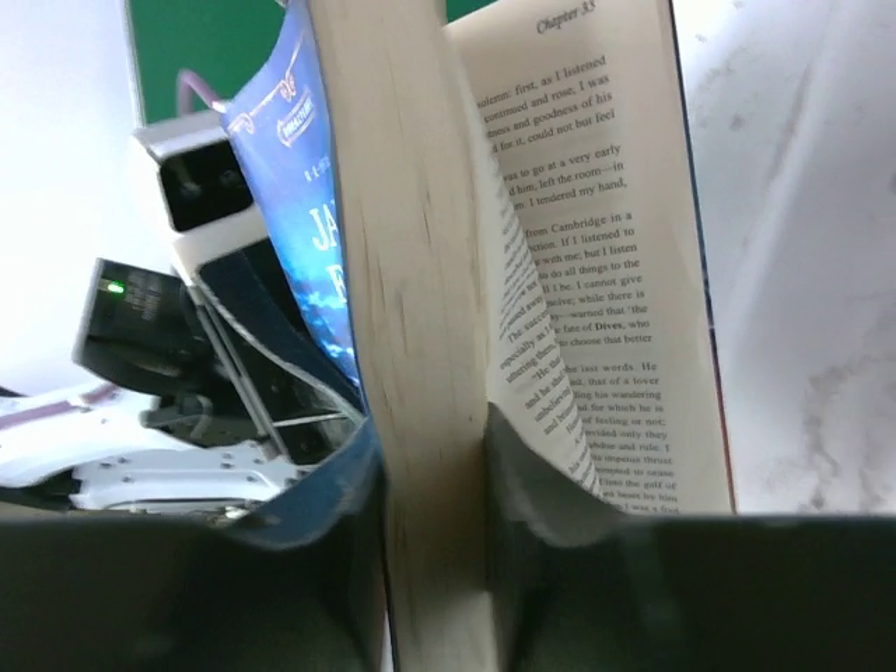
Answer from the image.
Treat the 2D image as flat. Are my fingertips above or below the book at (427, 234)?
below
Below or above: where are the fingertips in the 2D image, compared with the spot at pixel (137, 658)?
above
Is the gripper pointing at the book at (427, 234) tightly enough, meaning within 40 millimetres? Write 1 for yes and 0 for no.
0
